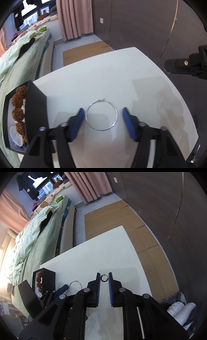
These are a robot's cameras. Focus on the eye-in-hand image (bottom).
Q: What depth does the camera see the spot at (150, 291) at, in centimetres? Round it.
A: 14 centimetres
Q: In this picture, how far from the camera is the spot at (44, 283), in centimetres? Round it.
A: 19 centimetres
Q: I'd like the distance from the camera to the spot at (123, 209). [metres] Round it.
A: 0.94 metres
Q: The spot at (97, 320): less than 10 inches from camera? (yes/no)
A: yes
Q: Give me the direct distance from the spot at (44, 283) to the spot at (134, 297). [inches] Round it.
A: 10 inches
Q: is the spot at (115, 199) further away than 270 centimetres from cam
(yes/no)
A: no
